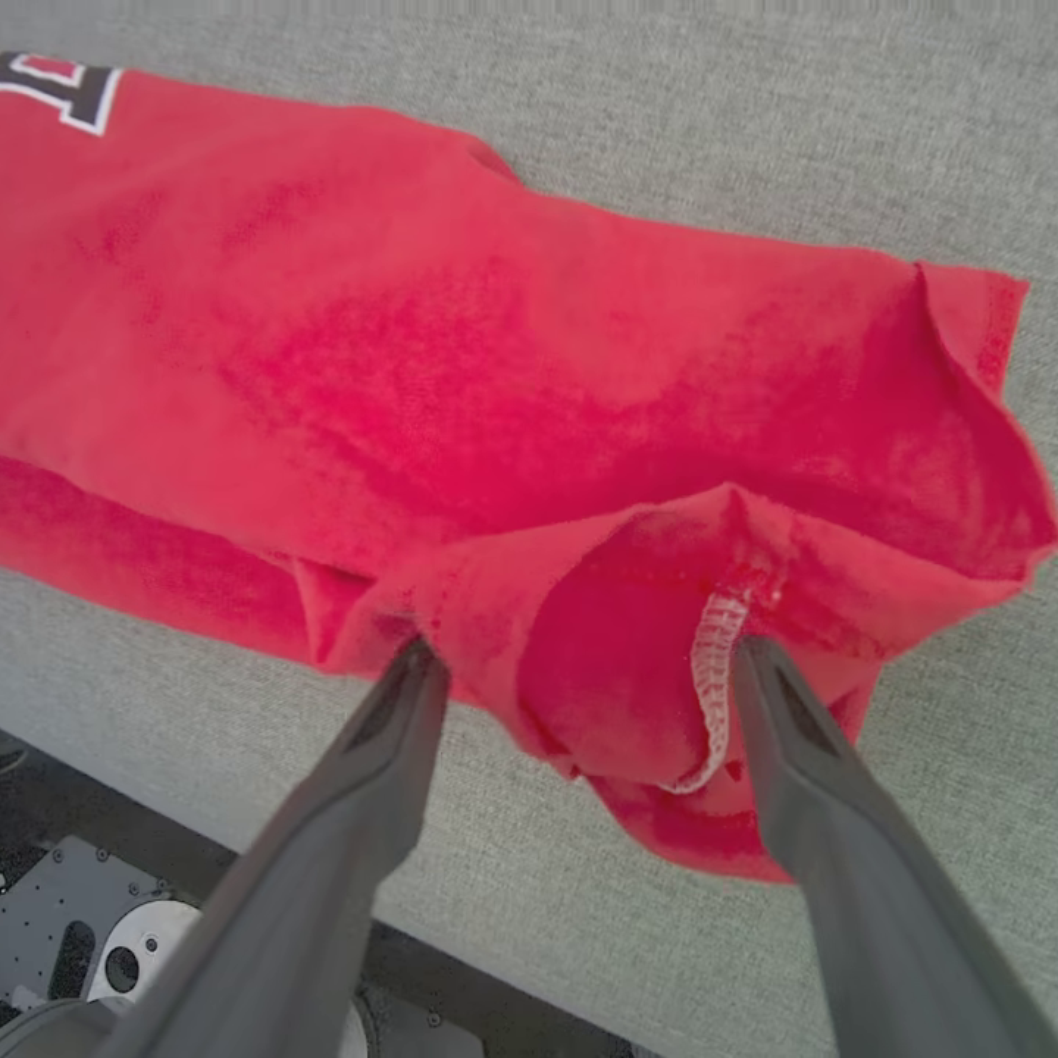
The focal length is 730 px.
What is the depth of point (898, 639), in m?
0.11
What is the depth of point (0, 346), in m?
0.16
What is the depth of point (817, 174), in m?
0.15
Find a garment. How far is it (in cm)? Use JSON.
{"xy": [324, 394], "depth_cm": 14.2}
